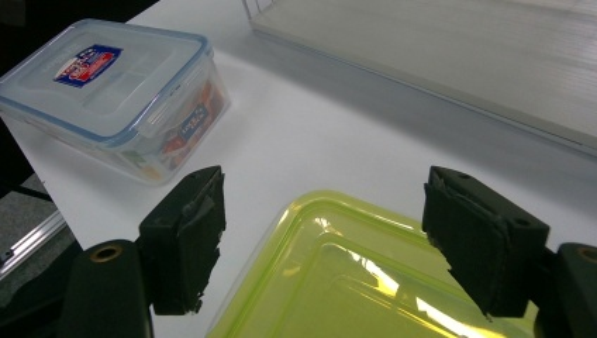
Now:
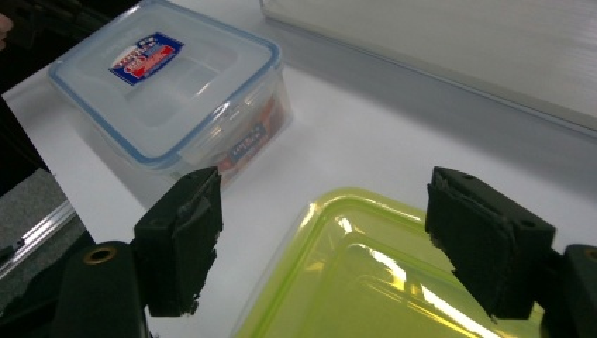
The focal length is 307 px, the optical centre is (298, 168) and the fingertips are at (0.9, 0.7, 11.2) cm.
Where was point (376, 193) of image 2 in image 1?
[351, 196]
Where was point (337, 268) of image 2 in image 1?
[314, 268]
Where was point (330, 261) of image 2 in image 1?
[307, 261]
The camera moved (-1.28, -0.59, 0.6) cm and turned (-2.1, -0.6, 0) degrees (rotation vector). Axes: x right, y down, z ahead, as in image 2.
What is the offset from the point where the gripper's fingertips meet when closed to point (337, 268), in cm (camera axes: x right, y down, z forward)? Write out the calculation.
In image 1: (314, 268)
Lens distortion: small
With the camera's turn undone = (314, 268) rotated by (2.1, 0.6, 0) degrees = (317, 256)
Shift in x = 317 - 337 = -20 px
Pixels from centre = 317 - 298 = 19 px
Depth = (focal length · move right - pixels from centre · move ahead) / shift = (307 · (-1.28) - 19 · 0.6) / (-20) = (-392.96 - 11.4) / (-20) = -404.36 / (-20) = 20.2 cm
Right of the camera = (x - centre x) · depth / focal length = (337 - 298) · 20.2 / 307 = 2.6 cm
Down from the camera = (y - centre y) · depth / focal length = (268 - 168) · 20.2 / 307 = 6.6 cm
From the fingertips = (right, down, depth) - fingertips = (2.6, 6.6, 20.2) - (0.9, 0.7, 11.2) = (1.7, 5.9, 9.0) cm
Between the fingers? no
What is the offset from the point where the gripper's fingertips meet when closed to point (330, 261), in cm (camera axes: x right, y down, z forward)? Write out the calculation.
In image 1: (307, 261)
Lens distortion: small
With the camera's turn undone = (307, 261) rotated by (2.1, 0.6, 0) degrees = (310, 249)
Shift in x = 310 - 330 = -20 px
Pixels from centre = 310 - 298 = 12 px
Depth = (focal length · move right - pixels from centre · move ahead) / shift = (307 · (-1.28) - 12 · 0.6) / (-20) = (-392.96 - 7.2) / (-20) = -400.16 / (-20) = 20.0 cm
Right of the camera = (x - centre x) · depth / focal length = (330 - 298) · 20.0 / 307 = 2.1 cm
Down from the camera = (y - centre y) · depth / focal length = (261 - 168) · 20.0 / 307 = 6.1 cm
From the fingertips = (right, down, depth) - fingertips = (2.1, 6.1, 20.0) - (0.9, 0.7, 11.2) = (1.2, 5.4, 8.8) cm
Between the fingers? no
